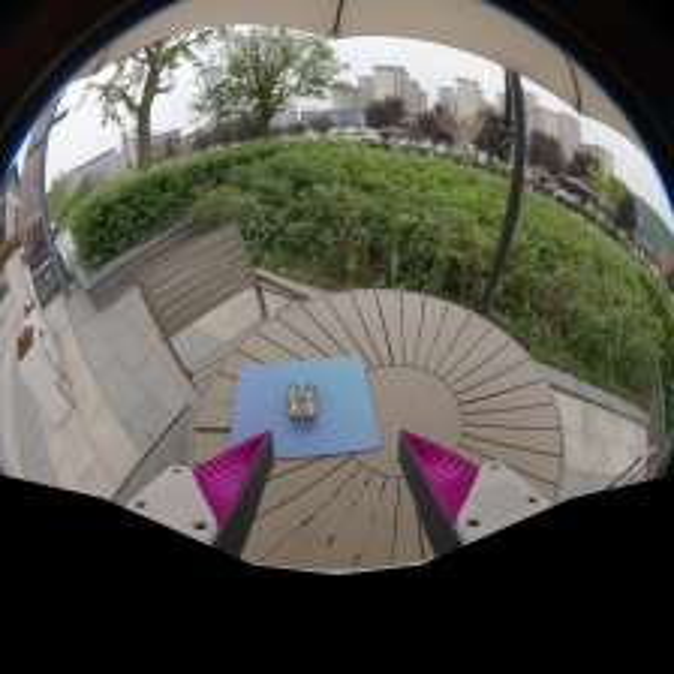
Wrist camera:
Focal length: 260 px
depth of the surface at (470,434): 43.0 centimetres.
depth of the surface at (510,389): 49.6 centimetres.
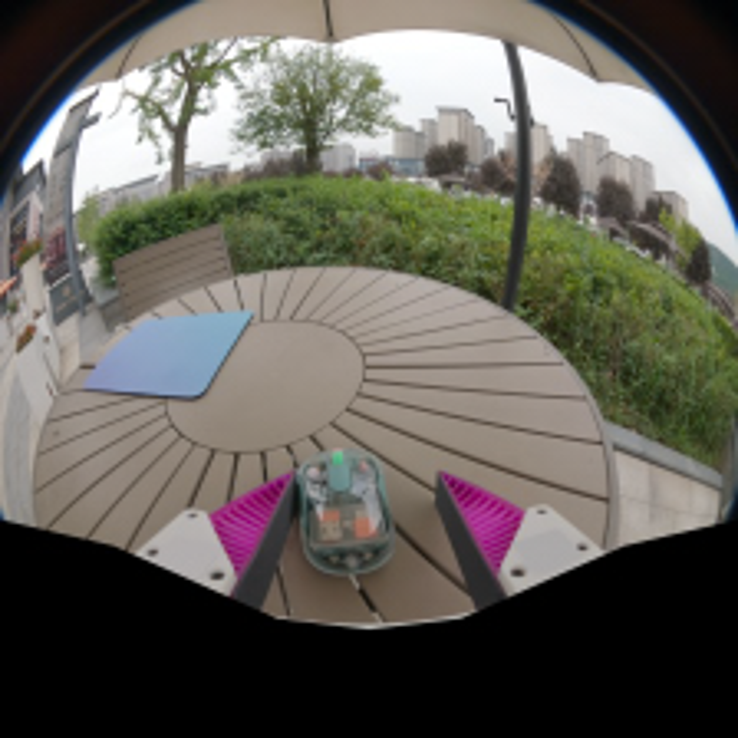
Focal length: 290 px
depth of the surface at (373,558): 14.7 centimetres.
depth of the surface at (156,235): 227.5 centimetres.
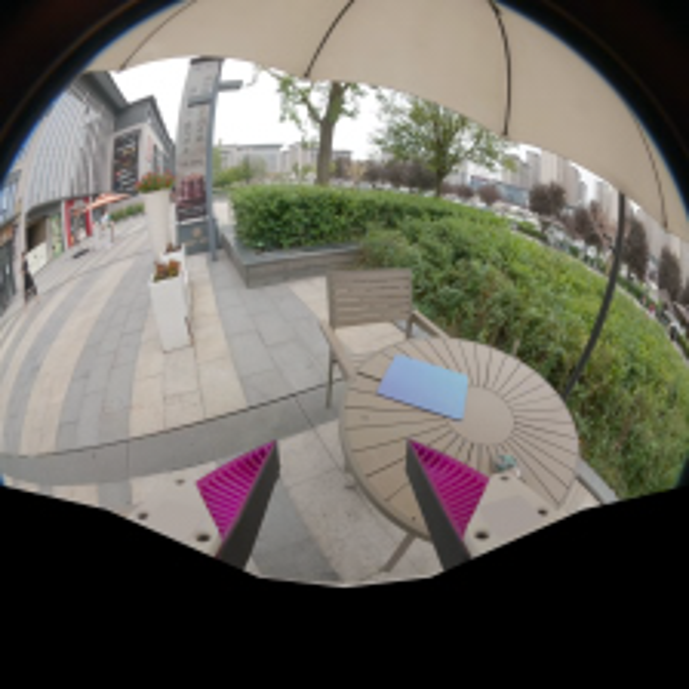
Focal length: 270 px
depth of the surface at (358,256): 366.2 centimetres.
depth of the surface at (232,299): 286.2 centimetres.
